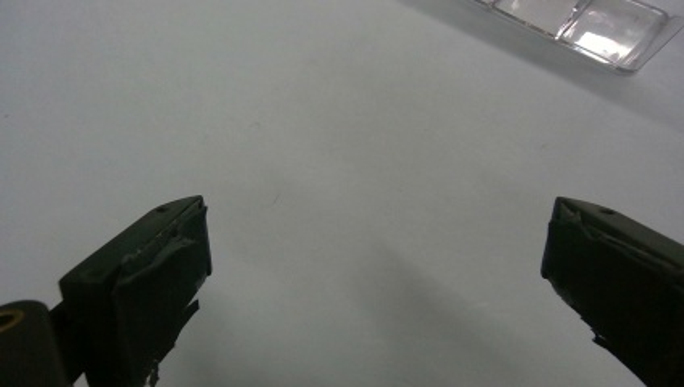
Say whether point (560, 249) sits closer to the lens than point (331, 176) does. yes
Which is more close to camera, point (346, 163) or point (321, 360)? point (321, 360)
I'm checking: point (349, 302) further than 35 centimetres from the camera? no
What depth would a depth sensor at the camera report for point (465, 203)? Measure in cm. approx. 15.9 centimetres
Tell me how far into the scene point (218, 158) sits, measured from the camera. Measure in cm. approx. 17.3 centimetres
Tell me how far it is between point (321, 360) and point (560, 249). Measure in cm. approx. 9.4 centimetres
